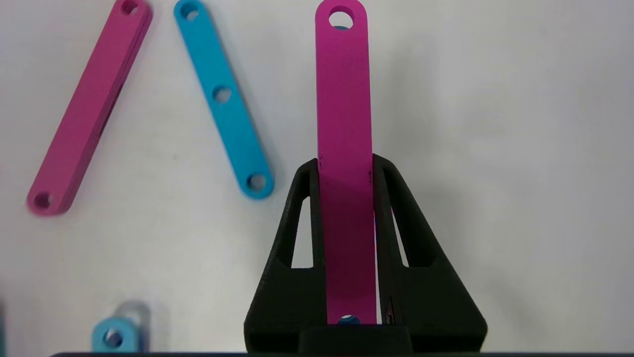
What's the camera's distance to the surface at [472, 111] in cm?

Along the camera's viewing axis, the surface at [472, 111] is 17.3 cm out.

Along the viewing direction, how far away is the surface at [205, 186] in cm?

From the viewpoint of this photo, the surface at [205, 186] is 17.1 cm away.

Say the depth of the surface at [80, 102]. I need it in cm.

From the viewpoint of this photo, the surface at [80, 102] is 16.6 cm away.

